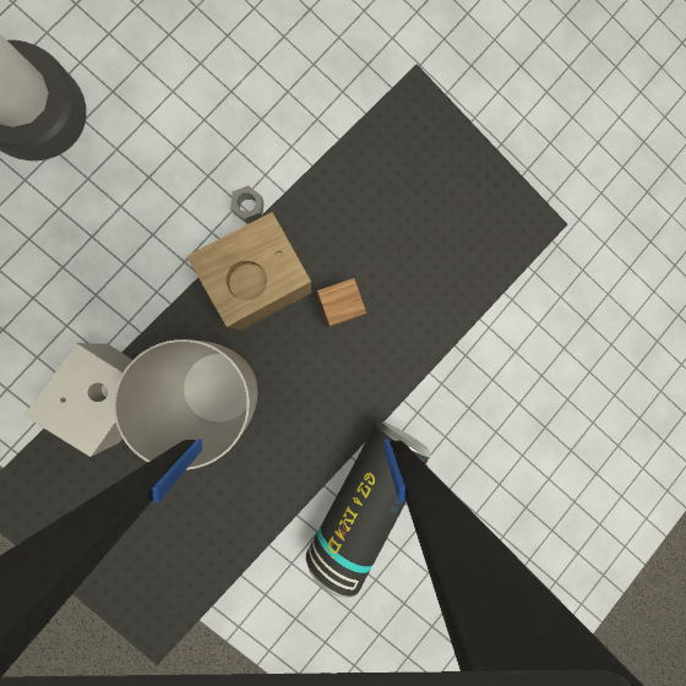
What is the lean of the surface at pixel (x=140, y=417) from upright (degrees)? 3
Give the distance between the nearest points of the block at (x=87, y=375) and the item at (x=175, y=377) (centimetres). 1.0
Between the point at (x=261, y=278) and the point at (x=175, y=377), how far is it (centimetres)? 11.4
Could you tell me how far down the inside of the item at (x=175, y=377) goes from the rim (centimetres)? 8.4
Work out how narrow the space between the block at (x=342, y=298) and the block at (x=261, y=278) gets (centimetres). 0.6
